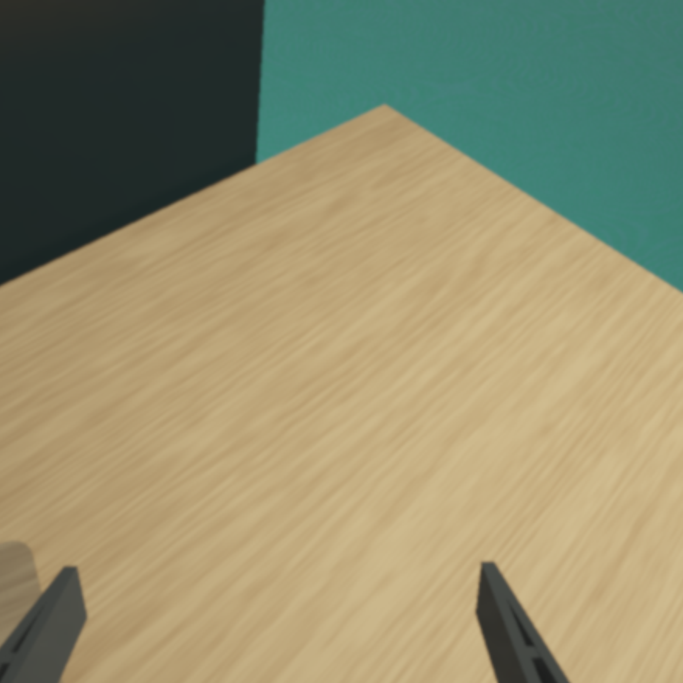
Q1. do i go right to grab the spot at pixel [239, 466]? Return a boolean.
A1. false

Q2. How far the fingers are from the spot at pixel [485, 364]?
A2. 39.4 cm

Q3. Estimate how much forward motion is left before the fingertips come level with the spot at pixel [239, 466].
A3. 24.7 cm

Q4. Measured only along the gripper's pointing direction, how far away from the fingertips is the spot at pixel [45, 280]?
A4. 37.3 cm

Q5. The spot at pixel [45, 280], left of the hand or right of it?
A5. left

